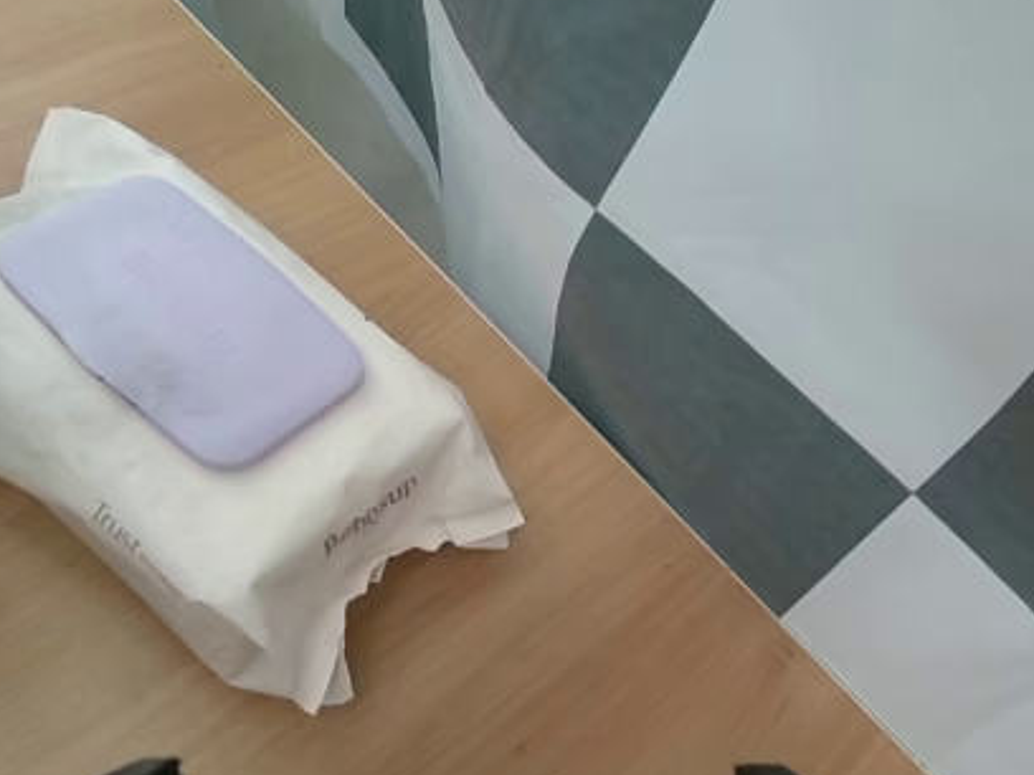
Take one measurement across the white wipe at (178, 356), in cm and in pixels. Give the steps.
True size ≈ 11.6 cm
Endpoints: (52, 511), (274, 241)
Size in pixels = sqrt((274 - 52)^2 + (511 - 241)^2) = 350 px
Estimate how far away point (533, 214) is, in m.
0.39
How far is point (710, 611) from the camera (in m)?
0.39
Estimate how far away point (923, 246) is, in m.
0.28
